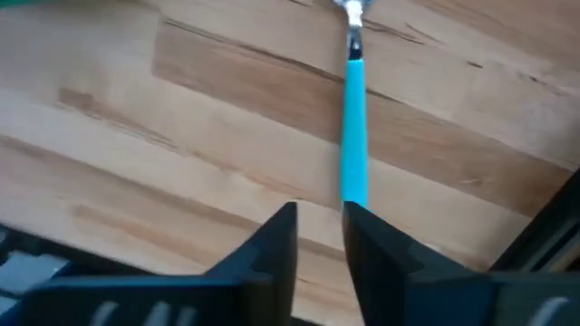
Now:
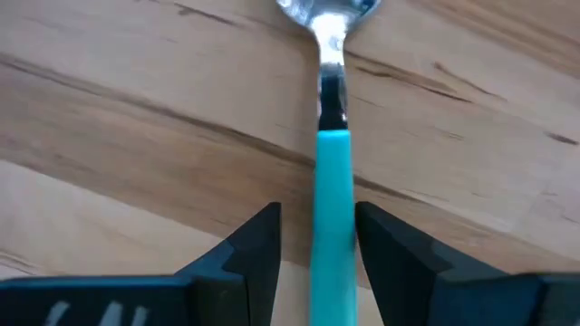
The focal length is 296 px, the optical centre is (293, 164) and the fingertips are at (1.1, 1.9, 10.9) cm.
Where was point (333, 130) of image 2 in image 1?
[354, 60]
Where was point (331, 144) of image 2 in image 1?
[352, 67]
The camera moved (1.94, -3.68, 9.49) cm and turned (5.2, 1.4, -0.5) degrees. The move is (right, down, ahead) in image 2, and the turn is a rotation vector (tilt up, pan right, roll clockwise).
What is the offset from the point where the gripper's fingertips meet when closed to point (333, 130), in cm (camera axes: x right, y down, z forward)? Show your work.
In image 1: (354, 60)
Lens distortion: small
Corrected for the turn = (354, 60) rotated by (-5.2, -1.4, 0.5) degrees = (346, 90)
Parallax in y = 90 - 130 = -40 px
Pixels from centre = 90 - 164 = -74 px
Depth = (focal length * move down - pixels from centre * move ahead) / parallax = (296 * (-3.68) - (-74) * 9.49) / (-40) = (-1089.28 - (-702.26)) / (-40) = -387.02 / (-40) = 9.7 cm
Right of the camera = (x - centre x) * depth / focal length = (333 - 293) * 9.7 / 296 = 1.3 cm
Down from the camera = (y - centre y) * depth / focal length = (130 - 164) * 9.7 / 296 = -1.1 cm
From the fingertips = (right, down, depth) - fingertips = (1.3, -1.1, 9.7) - (1.1, 1.9, 10.9) = (0.2, -3.0, -1.2) cm
Between the fingers? no
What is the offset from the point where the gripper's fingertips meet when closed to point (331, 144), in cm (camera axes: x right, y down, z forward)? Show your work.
In image 1: (352, 67)
Lens distortion: small
Corrected for the turn = (352, 67) rotated by (-5.2, -1.4, 0.5) degrees = (344, 97)
Parallax in y = 97 - 144 = -47 px
Pixels from centre = 97 - 164 = -67 px
Depth = (focal length * move down - pixels from centre * move ahead) / parallax = (296 * (-3.68) - (-67) * 9.49) / (-47) = (-1089.28 - (-635.83)) / (-47) = -453.45 / (-47) = 9.6 cm
Right of the camera = (x - centre x) * depth / focal length = (331 - 293) * 9.6 / 296 = 1.2 cm
Down from the camera = (y - centre y) * depth / focal length = (144 - 164) * 9.6 / 296 = -0.6 cm
From the fingertips = (right, down, depth) - fingertips = (1.2, -0.6, 9.6) - (1.1, 1.9, 10.9) = (0.1, -2.5, -1.3) cm
Between the fingers? no
